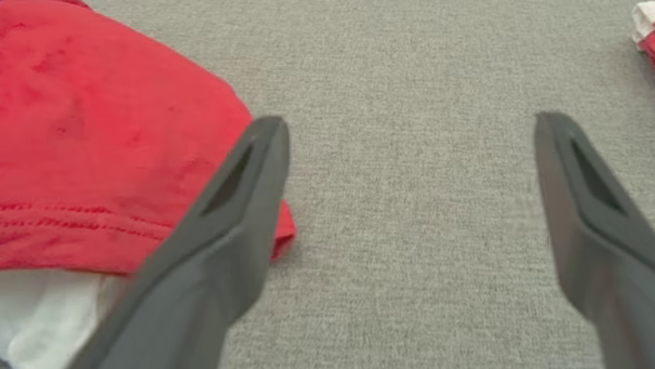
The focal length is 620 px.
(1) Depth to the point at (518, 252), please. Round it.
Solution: The camera is 9 inches from the point at (518, 252).
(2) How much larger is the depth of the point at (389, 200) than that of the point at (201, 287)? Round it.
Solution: Just about 7 inches.
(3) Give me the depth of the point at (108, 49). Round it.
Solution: About 9 inches.
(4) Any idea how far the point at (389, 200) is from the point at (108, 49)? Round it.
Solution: Just about 5 inches.
